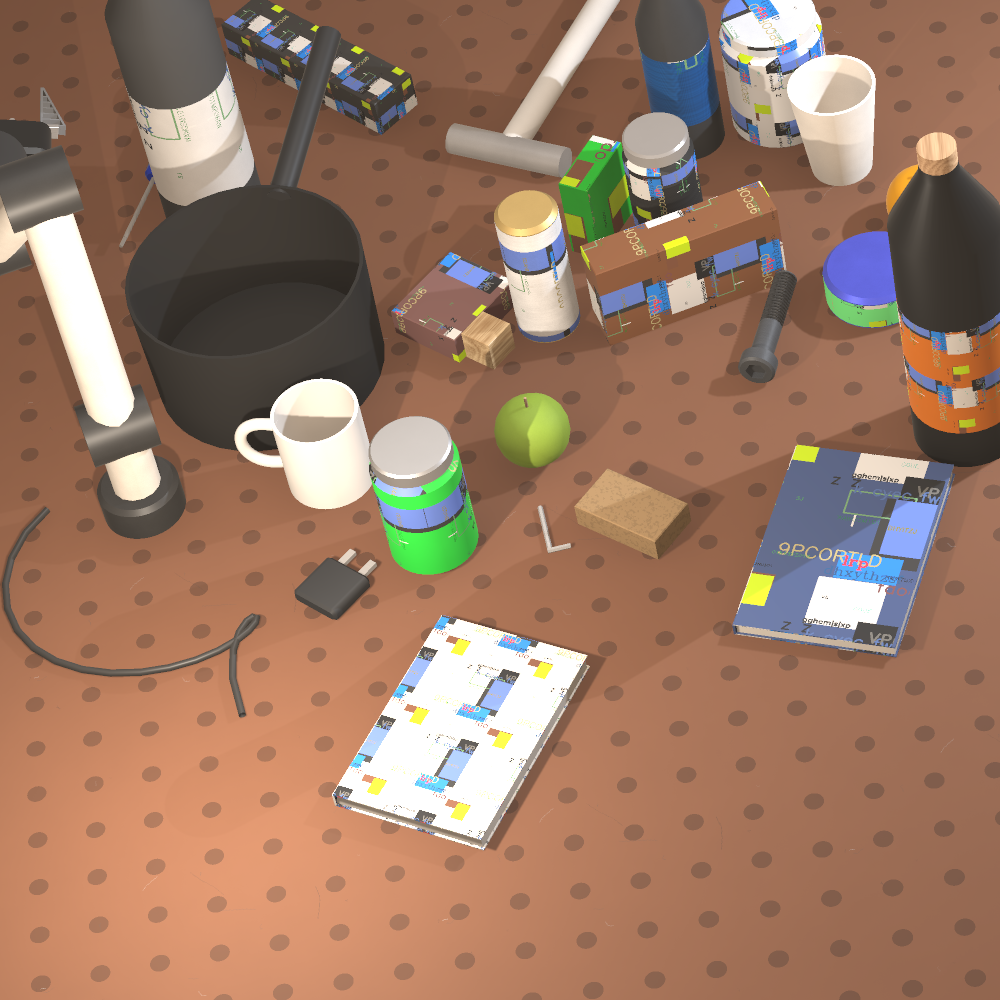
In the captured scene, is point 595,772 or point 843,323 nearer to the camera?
point 595,772

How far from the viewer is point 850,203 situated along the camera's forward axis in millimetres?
3549

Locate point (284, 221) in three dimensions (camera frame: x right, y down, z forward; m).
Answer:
(-0.182, -0.235, 3.535)

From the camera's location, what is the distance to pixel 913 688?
3.191 m

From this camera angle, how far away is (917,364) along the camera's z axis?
3.265 m

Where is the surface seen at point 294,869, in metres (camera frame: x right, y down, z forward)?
(-0.155, 0.279, 3.171)

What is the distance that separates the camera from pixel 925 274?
125.04 inches

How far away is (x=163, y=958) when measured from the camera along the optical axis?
3.135 meters

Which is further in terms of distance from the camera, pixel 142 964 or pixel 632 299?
pixel 632 299

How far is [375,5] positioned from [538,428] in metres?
0.616

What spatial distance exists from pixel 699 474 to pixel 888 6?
1.848 feet

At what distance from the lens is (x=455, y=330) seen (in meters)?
3.485

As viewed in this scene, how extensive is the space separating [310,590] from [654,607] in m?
0.277

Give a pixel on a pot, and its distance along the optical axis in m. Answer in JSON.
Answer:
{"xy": [257, 291], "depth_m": 3.587}

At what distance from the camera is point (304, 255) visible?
355.8 centimetres

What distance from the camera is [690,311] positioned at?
11.436 ft

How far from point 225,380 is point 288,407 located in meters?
0.056
